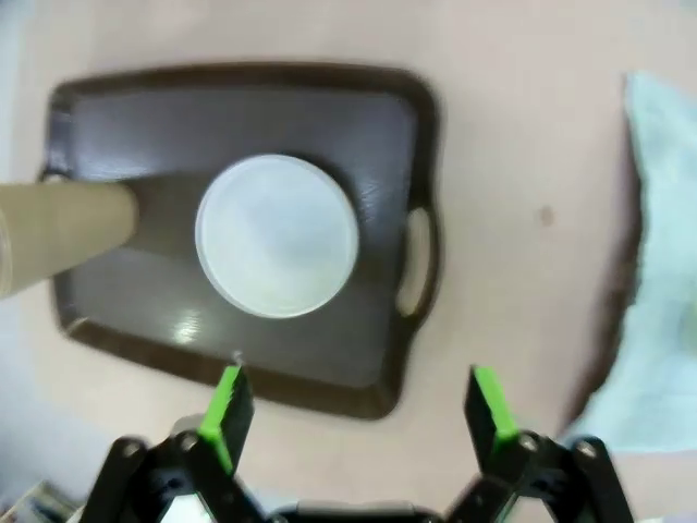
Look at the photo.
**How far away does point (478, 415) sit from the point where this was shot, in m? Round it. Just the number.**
0.12

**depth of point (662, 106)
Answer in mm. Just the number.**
244

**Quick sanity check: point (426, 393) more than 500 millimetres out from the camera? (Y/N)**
N

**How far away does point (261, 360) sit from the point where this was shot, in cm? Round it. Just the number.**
36

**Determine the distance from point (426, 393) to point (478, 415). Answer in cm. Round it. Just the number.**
23

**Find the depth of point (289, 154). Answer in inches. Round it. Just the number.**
12

